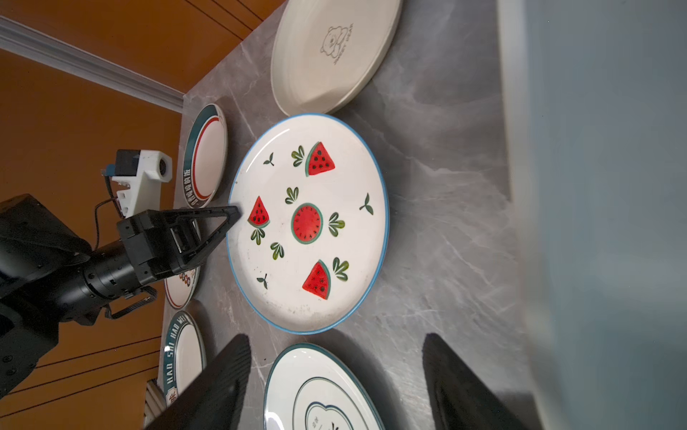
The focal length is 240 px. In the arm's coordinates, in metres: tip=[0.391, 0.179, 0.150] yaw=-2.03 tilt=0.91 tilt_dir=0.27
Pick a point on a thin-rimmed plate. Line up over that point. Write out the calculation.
Thin-rimmed plate: at (306, 239)
Where the gripper would land: (441, 296)
Gap right in the picture ~ -0.121 m
Gap up in the picture ~ 0.045 m
Picture right, in the arm's axes = (cos(yaw), sin(yaw)) = (cos(-2.03), sin(-2.03)) = (-0.443, -0.896)
Picture up, in the arm's axes = (-sin(yaw), cos(yaw)) = (0.896, -0.443)
Move = gap right * picture right + gap up * picture up = -0.121 * (-0.443, -0.896) + 0.045 * (0.896, -0.443) = (0.094, 0.088) m
Goal = tip + move = (0.391, 0.179) + (0.094, 0.088) = (0.485, 0.267) m
Length of the move = sqrt(0.094**2 + 0.088**2) = 0.129 m
Lined up before moving (within 0.02 m)? 0.129 >= 0.02, so no
